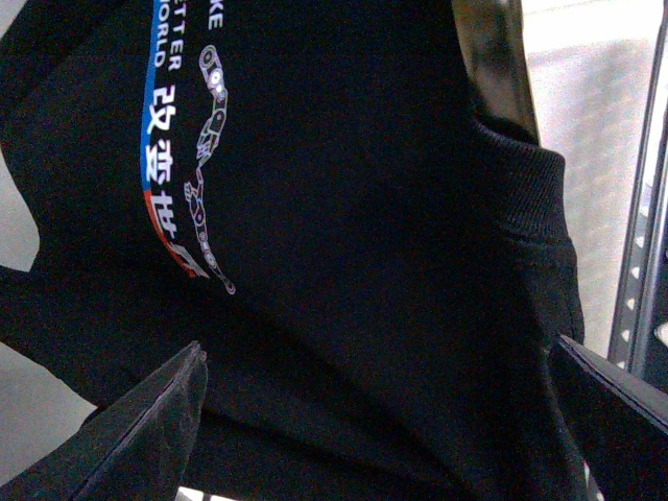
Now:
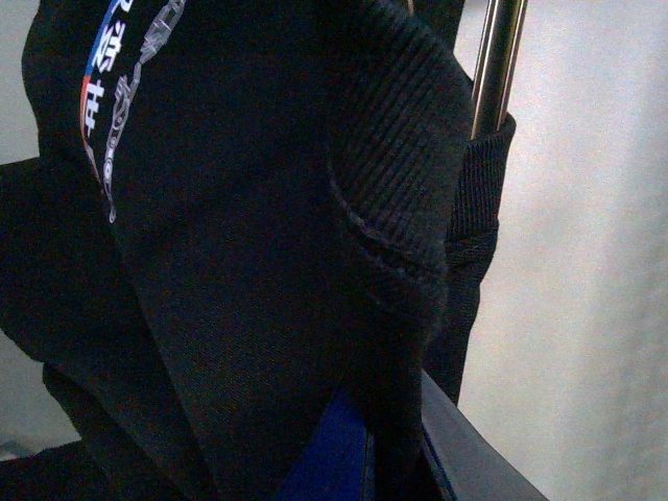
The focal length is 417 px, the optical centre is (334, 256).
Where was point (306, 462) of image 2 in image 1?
on the gripper
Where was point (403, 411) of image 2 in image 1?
on the gripper
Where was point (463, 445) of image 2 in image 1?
on the gripper
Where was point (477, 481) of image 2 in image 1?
on the gripper
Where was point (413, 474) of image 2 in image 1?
on the gripper
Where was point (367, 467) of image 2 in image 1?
on the gripper
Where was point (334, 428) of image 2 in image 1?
on the gripper
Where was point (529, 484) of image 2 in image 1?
on the gripper
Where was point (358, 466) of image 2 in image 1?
on the gripper
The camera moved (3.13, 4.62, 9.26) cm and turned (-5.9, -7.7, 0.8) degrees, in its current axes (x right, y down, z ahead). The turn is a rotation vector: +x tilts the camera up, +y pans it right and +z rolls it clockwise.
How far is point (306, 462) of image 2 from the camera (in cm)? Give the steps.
In image 1: it moves with the camera, so can't triangulate
Depth by eye: about 6.3 cm
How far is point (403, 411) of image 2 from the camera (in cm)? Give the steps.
In image 1: it moves with the camera, so can't triangulate
Depth by eye: about 7.0 cm
